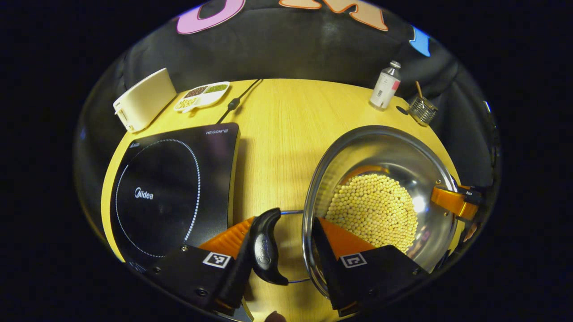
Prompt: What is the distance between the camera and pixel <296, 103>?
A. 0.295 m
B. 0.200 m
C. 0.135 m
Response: A

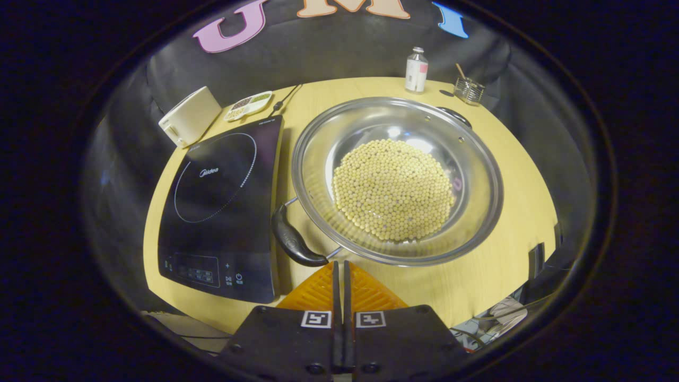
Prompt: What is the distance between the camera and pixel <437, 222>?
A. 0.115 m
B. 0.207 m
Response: B

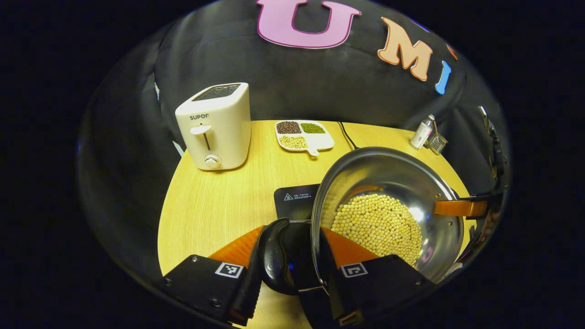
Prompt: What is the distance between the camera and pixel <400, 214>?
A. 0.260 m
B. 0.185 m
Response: B

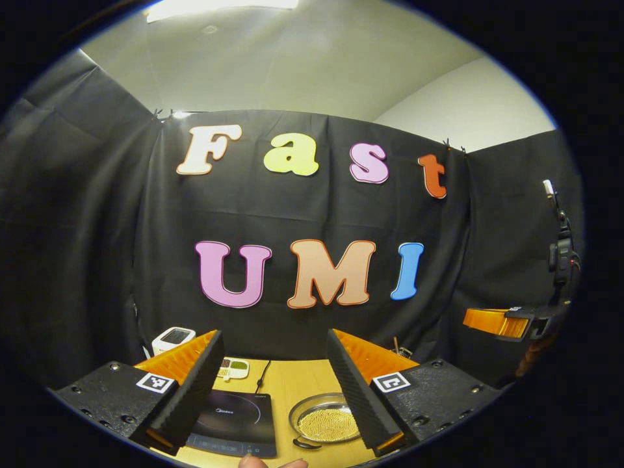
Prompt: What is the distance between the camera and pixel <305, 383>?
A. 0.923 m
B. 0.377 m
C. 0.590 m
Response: C

